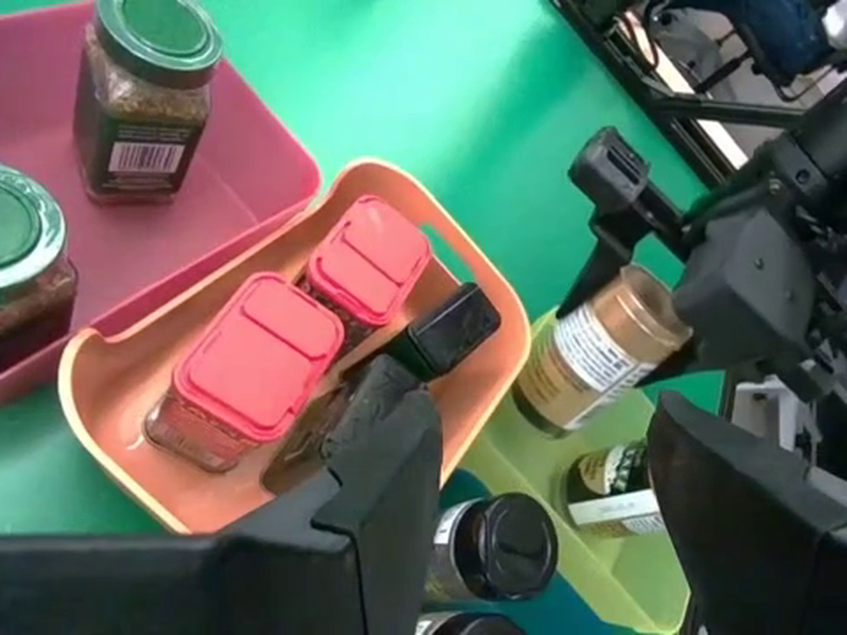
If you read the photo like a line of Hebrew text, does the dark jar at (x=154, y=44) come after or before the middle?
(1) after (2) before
(1) after
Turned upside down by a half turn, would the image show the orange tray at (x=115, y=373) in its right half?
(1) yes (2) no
(1) yes
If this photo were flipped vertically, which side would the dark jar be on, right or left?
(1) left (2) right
(1) left
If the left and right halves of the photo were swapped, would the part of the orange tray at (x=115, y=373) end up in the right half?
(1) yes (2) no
(1) yes
